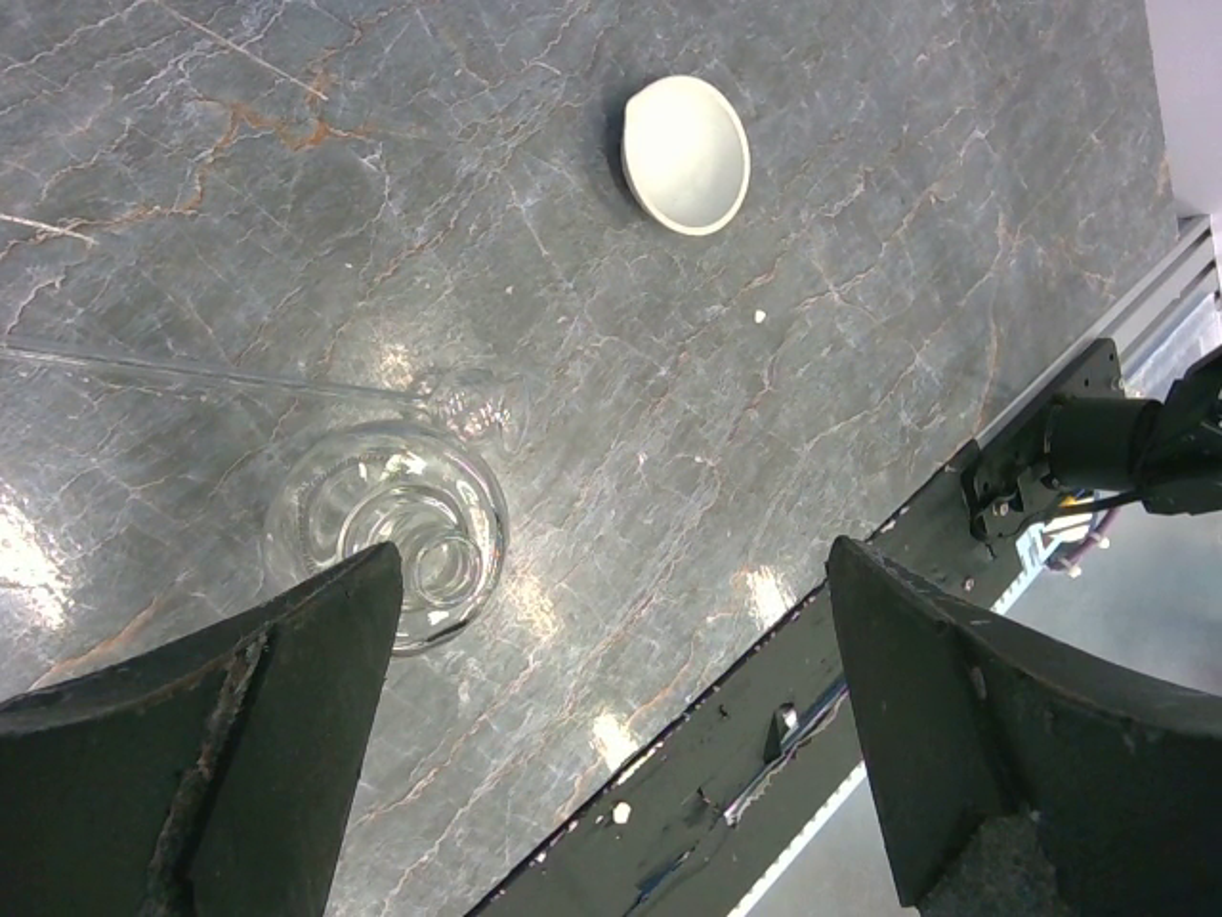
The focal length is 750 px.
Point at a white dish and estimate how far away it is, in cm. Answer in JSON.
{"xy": [684, 138], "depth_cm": 32.4}
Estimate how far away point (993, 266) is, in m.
0.483
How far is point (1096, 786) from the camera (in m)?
0.064
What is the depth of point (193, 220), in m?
0.241
